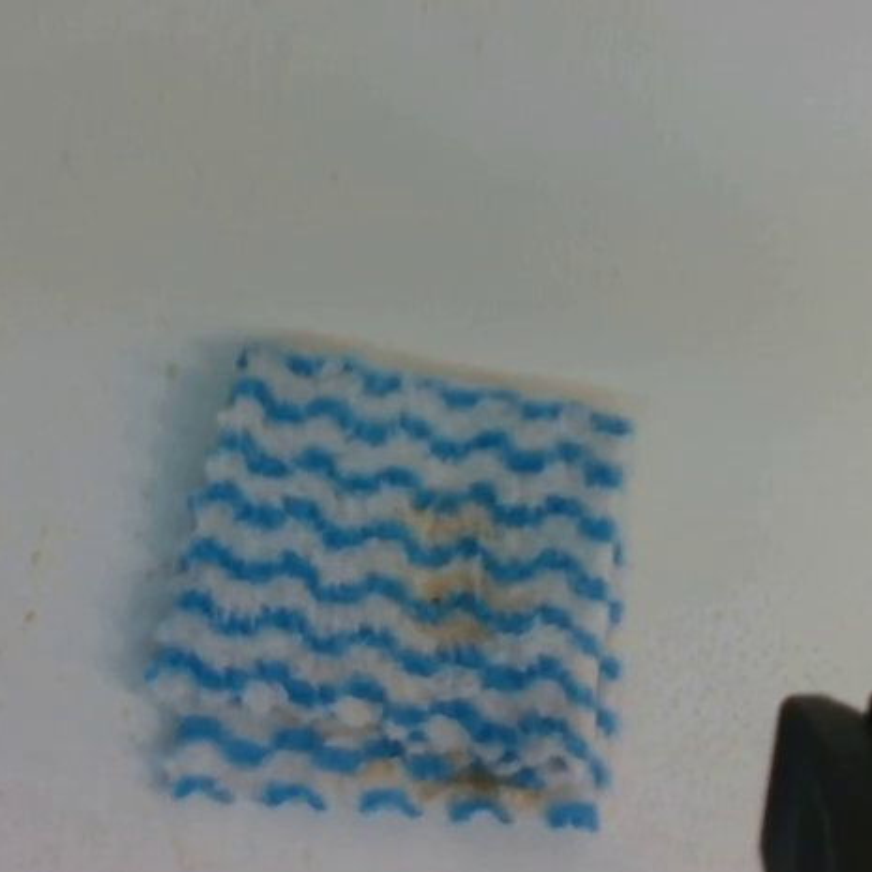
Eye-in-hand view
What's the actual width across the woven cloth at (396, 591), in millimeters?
Approximately 113 millimetres.

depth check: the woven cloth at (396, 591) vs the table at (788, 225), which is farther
The table.

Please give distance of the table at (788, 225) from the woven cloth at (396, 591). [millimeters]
Approximately 176 millimetres.

